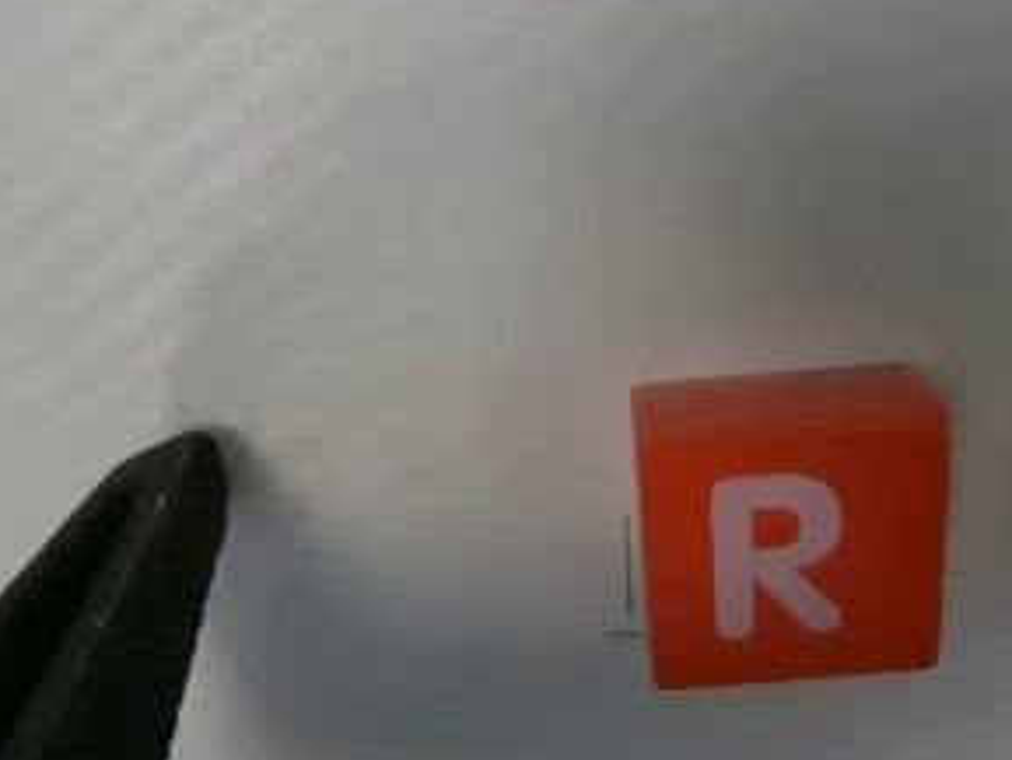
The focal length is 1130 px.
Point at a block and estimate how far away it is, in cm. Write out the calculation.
Position in the image: (796, 457)
Endpoints: (786, 371), (809, 679)
Apparent span = sqrt((809 - 786)**2 + (679 - 371)**2) = 309 px
Actual span ~ 3.1 cm
Depth = focal length * actual span / apparent span = 1130 * 3.1 / 309 = 11.3 cm
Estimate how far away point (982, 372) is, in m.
0.119
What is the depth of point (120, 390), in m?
0.121
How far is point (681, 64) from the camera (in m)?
0.107
